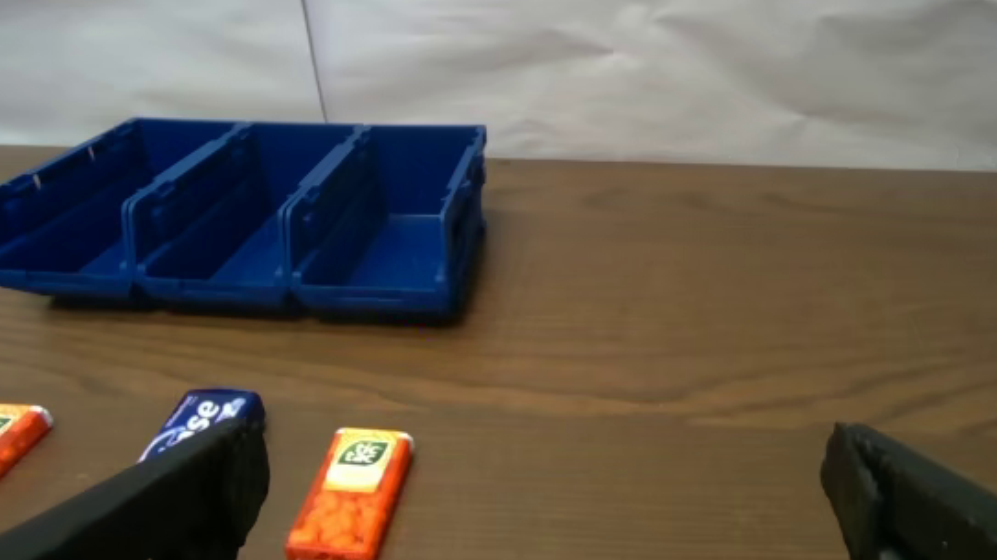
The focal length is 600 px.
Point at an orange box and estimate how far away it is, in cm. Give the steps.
Position in the image: (344, 518)
Edges: (312, 486), (390, 514)
Apparent size = sqrt((390 - 312)**2 + (514 - 486)**2) = 83 px
True size ~ 3.7 cm
Distance = focal length * true size / apparent size = 600 * 3.7 / 83 = 26.7 cm
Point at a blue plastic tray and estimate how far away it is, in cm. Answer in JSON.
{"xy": [320, 188], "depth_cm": 37.6}
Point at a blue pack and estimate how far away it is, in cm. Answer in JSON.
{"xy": [210, 406], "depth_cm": 29.7}
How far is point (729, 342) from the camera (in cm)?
37.6
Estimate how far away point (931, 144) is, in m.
0.583
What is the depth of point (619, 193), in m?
0.556
